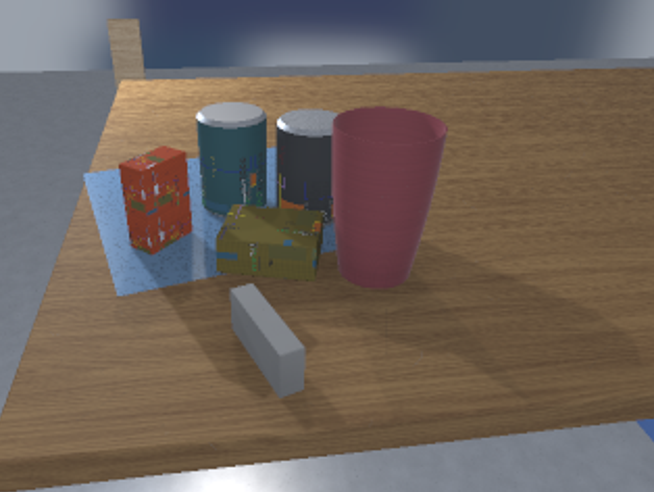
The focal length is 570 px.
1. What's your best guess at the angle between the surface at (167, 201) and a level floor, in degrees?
90 degrees
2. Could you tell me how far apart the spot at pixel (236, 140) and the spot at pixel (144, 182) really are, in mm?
110 millimeters
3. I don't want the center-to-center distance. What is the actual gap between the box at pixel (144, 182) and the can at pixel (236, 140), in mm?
39 millimeters
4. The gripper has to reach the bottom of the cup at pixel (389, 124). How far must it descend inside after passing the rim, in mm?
138 millimeters
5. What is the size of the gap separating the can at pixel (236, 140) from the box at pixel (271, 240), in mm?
34 millimeters
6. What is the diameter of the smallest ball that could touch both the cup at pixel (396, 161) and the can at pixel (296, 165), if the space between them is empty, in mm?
42 millimeters
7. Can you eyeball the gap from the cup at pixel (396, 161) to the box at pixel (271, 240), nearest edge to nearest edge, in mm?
14 millimeters
